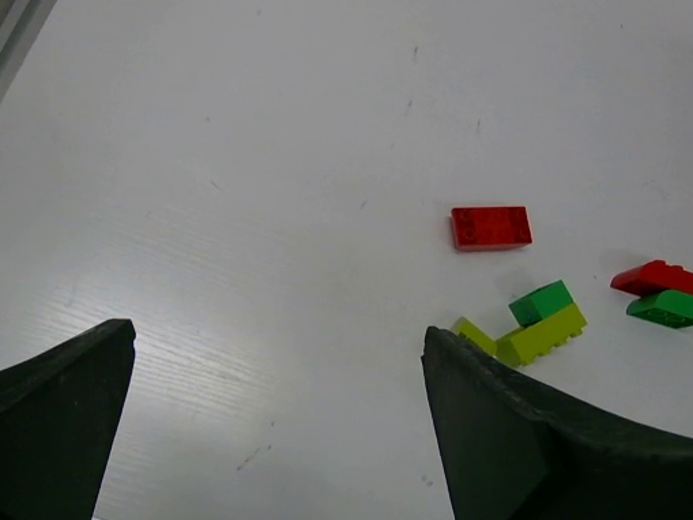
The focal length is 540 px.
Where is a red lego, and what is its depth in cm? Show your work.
Pixel: (482, 229)
Edge pixels: (491, 207), (491, 249)
Span in the image = 249 - 207 = 42 px
Actual span ≈ 3.4 cm
Distance from the camera = focal length × actual span / span in the image = 540 × 3.4 / 42 = 43.7 cm
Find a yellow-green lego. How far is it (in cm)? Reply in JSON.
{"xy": [531, 342], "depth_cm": 38.6}
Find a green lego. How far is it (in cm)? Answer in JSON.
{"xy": [670, 308], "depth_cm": 41.1}
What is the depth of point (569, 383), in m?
0.41
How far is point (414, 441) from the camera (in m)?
0.39
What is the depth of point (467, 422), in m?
0.11
